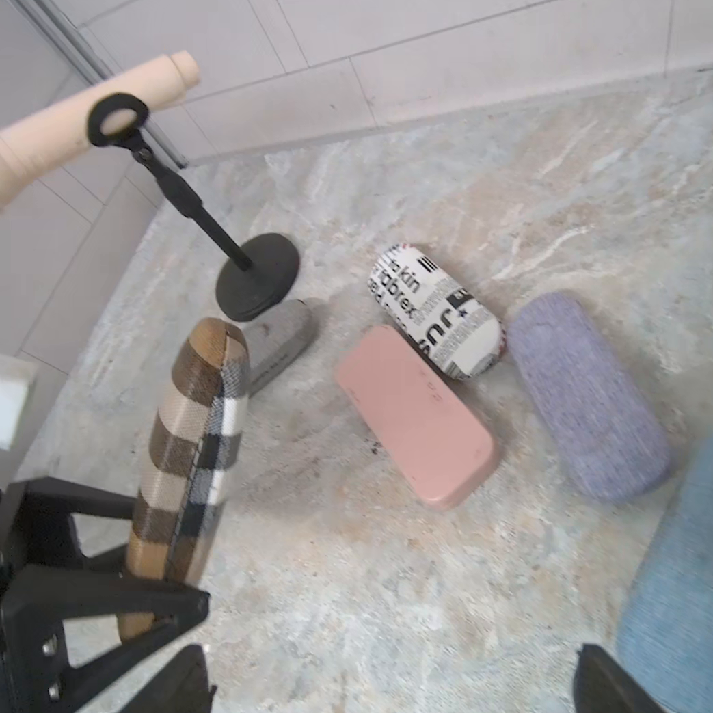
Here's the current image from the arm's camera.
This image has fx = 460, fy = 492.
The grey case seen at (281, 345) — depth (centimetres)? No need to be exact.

47

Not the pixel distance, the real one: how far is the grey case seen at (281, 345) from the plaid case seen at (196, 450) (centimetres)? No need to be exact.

27

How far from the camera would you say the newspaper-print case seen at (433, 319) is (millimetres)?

395

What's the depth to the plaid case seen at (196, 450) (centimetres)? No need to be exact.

21

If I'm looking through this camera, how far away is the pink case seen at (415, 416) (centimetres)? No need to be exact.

37

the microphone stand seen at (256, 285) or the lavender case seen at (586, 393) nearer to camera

lavender case

